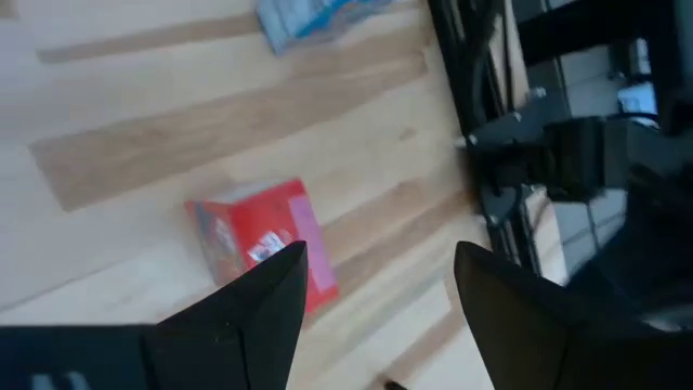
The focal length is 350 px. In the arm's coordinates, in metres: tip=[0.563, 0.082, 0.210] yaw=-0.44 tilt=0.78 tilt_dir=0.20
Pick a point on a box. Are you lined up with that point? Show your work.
Box: at (253, 218)
Where the gripper would land if it went straight down: (262, 244)
Error right in the image ≈ -0.005 m
Error up in the image ≈ 0.013 m
Image right, in the arm's axes = (cos(yaw), sin(yaw)) = (cos(-0.44), sin(-0.44)) = (0.905, -0.426)
Image up, in the arm's axes = (-sin(yaw), cos(yaw)) = (0.426, 0.905)
Move = error right · image right + error up · image up = -0.005 · (0.905, -0.426) + 0.013 · (0.426, 0.905) = (0.001, 0.014) m
Target = tip + move = (0.563, 0.082) + (0.001, 0.014) = (0.564, 0.096) m
Distance to move = √(0.001² + 0.014²) = 0.014 m
Lined up (within 0.02 m)? 0.014 < 0.02, so yes
